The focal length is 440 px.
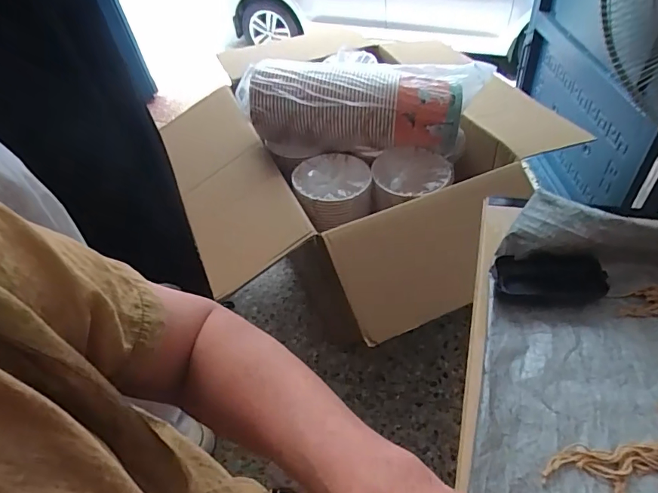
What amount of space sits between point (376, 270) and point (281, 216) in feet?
0.819

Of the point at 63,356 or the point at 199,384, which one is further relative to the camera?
the point at 199,384

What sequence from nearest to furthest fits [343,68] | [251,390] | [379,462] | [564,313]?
[379,462]
[251,390]
[564,313]
[343,68]

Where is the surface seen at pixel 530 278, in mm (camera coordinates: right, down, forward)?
(224, 35, 473)

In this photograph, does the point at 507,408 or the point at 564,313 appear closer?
the point at 507,408

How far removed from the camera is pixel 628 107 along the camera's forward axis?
111.6 cm

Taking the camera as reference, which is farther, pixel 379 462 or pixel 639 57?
pixel 639 57

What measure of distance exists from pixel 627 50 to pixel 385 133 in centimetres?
58.7

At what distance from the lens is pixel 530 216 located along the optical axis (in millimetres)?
477

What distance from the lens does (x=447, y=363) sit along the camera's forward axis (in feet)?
3.502

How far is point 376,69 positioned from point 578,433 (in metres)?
0.790

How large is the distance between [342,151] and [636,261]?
2.072 feet

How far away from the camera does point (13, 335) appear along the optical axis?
0.214 m

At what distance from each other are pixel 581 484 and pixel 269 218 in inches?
28.22

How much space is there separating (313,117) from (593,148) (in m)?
0.936

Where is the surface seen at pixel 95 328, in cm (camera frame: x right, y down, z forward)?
(-12.8, 4.5, 25.5)

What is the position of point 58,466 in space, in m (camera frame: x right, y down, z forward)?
(-0.123, 0.100, 0.212)

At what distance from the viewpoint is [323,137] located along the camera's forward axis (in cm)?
93.2

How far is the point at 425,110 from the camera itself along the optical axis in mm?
897

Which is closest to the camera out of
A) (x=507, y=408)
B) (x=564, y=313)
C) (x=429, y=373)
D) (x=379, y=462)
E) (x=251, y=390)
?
(x=379, y=462)

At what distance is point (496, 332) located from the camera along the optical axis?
43.2 cm

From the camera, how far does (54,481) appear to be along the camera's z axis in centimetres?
20.9

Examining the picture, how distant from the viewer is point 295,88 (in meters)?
0.884
